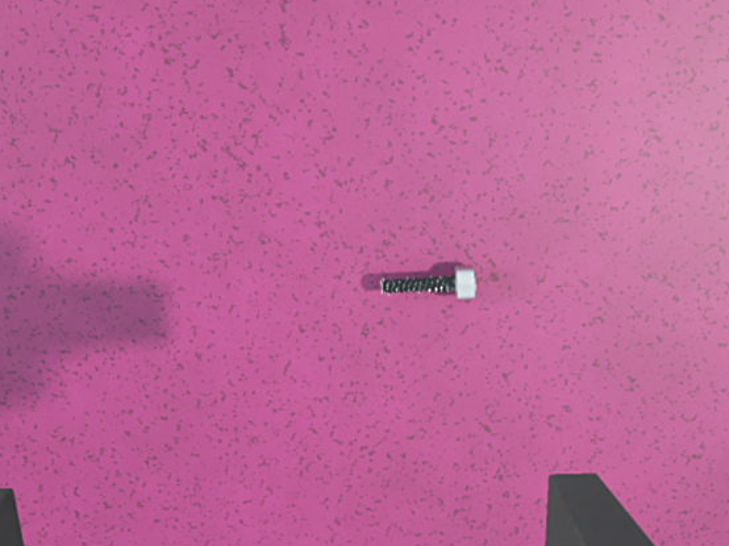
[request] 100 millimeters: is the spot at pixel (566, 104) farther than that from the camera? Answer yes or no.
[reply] yes
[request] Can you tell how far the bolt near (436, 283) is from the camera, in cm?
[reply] 21.0 centimeters
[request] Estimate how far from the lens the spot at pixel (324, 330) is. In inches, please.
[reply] 8.8 inches
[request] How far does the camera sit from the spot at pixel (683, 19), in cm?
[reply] 19.4 centimeters
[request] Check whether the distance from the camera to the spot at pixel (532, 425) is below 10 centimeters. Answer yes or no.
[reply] no
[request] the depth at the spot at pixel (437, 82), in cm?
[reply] 20.2 centimeters
